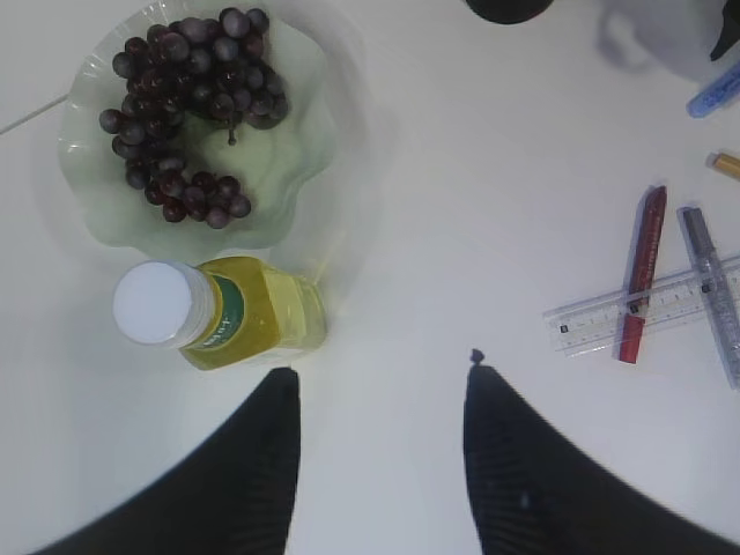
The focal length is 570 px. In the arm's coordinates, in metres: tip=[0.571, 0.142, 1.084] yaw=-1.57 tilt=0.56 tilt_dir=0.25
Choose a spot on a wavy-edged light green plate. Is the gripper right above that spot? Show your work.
Wavy-edged light green plate: pixel (273, 161)
Where the gripper would land: (439, 370)
Error right in the image ≈ -0.136 m
Error up in the image ≈ 0.170 m
Image right, in the arm's axes = (cos(yaw), sin(yaw)) = (cos(-1.57), sin(-1.57)) = (0.001, -1.000)
Image up, in the arm's axes = (-sin(yaw), cos(yaw)) = (1.000, 0.001)
Move = error right × image right + error up × image up = -0.136 × (0.001, -1.000) + 0.170 × (1.000, 0.001) = (0.170, 0.136) m
New position = tip + move = (0.571, 0.142) + (0.170, 0.136) = (0.741, 0.278) m
Distance to move = √(0.170² + 0.136²) = 0.218 m
Lined up (within 0.02 m)? 0.218 ≥ 0.02, so no
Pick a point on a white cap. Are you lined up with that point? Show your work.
White cap: pixel (163, 297)
Where the gripper would land: (439, 370)
Error right in the image ≈ -0.115 m
Error up in the image ≈ 0.036 m
Image right, in the arm's axes = (cos(yaw), sin(yaw)) = (cos(-1.57), sin(-1.57)) = (0.001, -1.000)
Image up, in the arm's axes = (-sin(yaw), cos(yaw)) = (1.000, 0.001)
Move = error right × image right + error up × image up = -0.115 × (0.001, -1.000) + 0.036 × (1.000, 0.001) = (0.036, 0.115) m
New position = tip + move = (0.571, 0.142) + (0.036, 0.115) = (0.607, 0.257) m
Distance to move = √(0.036² + 0.115²) = 0.121 m
Lined up (within 0.02 m)? 0.121 ≥ 0.02, so no
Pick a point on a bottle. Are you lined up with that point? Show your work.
Bottle: pixel (227, 311)
Where the gripper would land: (439, 370)
Error right in the image ≈ -0.100 m
Error up in the image ≈ 0.032 m
Image right, in the arm's axes = (cos(yaw), sin(yaw)) = (cos(-1.57), sin(-1.57)) = (0.001, -1.000)
Image up, in the arm's axes = (-sin(yaw), cos(yaw)) = (1.000, 0.001)
Move = error right × image right + error up × image up = -0.100 × (0.001, -1.000) + 0.032 × (1.000, 0.001) = (0.032, 0.100) m
New position = tip + move = (0.571, 0.142) + (0.032, 0.100) = (0.603, 0.242) m
Distance to move = √(0.032² + 0.100²) = 0.105 m
Lined up (within 0.02 m)? 0.105 ≥ 0.02, so no
